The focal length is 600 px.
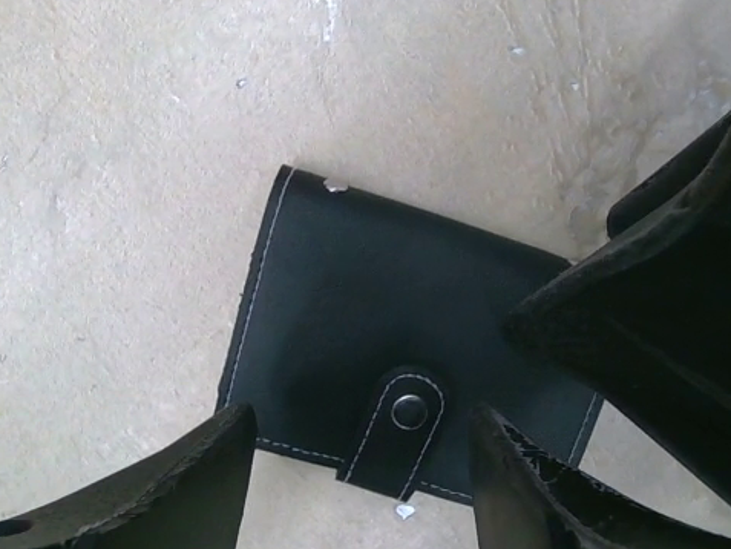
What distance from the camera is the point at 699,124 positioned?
0.576 feet

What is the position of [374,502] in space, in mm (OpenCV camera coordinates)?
(3, 73, 186)

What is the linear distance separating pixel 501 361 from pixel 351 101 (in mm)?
85

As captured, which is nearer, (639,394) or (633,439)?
(639,394)

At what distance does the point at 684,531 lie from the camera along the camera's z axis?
2.70 inches

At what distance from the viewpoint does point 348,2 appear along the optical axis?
0.17m

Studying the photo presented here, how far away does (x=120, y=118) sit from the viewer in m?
0.18

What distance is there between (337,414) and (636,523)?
0.10m

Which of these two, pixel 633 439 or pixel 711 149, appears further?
pixel 633 439

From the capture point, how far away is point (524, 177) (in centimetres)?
17.7

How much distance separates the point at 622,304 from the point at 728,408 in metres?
0.03

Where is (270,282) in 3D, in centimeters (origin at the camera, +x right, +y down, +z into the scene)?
(-2.5, 0.2, 16.2)

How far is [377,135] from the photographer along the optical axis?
0.18m

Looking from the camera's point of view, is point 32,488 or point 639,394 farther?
point 32,488

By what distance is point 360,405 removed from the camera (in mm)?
166

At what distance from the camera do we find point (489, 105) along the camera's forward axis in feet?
0.57
